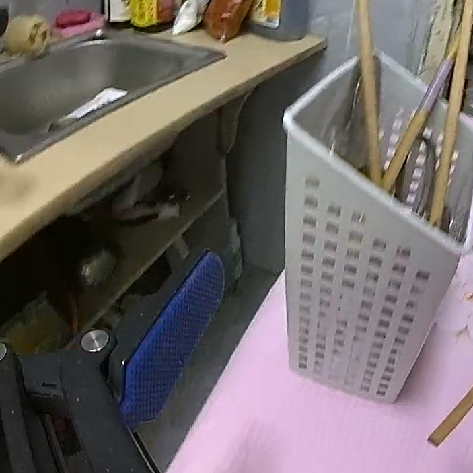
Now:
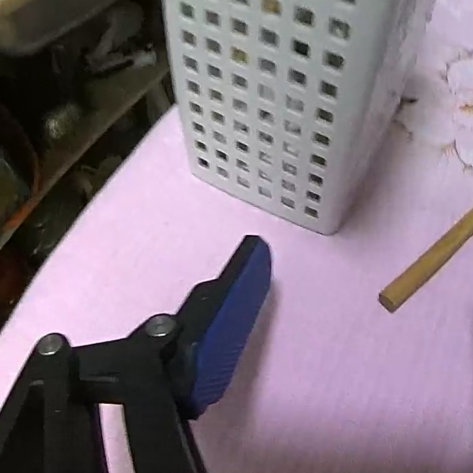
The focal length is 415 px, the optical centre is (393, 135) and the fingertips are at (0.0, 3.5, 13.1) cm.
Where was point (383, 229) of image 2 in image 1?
[424, 395]
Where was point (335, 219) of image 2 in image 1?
[395, 395]
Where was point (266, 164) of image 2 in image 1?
[352, 371]
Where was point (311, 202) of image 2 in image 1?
[381, 388]
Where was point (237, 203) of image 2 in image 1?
[327, 388]
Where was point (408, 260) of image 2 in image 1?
[444, 414]
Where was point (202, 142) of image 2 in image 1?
[305, 358]
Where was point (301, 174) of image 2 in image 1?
[376, 376]
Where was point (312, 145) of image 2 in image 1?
[385, 364]
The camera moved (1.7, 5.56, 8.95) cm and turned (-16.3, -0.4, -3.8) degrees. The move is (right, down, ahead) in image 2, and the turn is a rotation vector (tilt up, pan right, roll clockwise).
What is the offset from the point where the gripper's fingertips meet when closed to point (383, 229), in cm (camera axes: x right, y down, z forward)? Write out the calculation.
Match in image 1: (424, 395)
Lens distortion: too large to triangulate
Estimated depth ~ 16.5 cm
Right of the camera = (x - centre x) * depth / focal length = (383 - 393) * 16.5 / 415 = -0.4 cm
Down from the camera = (y - centre y) * depth / focal length = (229 - 135) * 16.5 / 415 = 3.7 cm
From the fingertips = (right, down, depth) - fingertips = (-0.4, 3.7, 16.5) - (0.0, 3.5, 13.1) = (-0.4, 0.2, 3.4) cm
Would the fingertips close on that exact spot? no
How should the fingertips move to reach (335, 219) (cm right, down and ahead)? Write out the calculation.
Match in image 1: (395, 395)
Lens distortion: large, but it has little effect on this depth
Without the rotation = (395, 395) rotated by (16.3, 0.4, 3.8) degrees = (386, 252)
Parallax in x = 386 - 335 = 51 px
Pixels from centre = 386 - 393 = -7 px
Depth = (focal length * move right - pixels from centre * move ahead) / parallax = (415 * 1.7 - (-7) * 8.95) / 51 = (705.5 - (-62.65)) / 51 = 768.15 / 51 = 15.1 cm
Right of the camera = (x - centre x) * depth / focal length = (335 - 393) * 15.1 / 415 = -2.1 cm
Down from the camera = (y - centre y) * depth / focal length = (219 - 135) * 15.1 / 415 = 3.1 cm
From the fingertips = (right, down, depth) - fingertips = (-2.1, 3.1, 15.1) - (0.0, 3.5, 13.1) = (-2.1, -0.4, 2.0) cm
Would the fingertips close on that exact spot? no
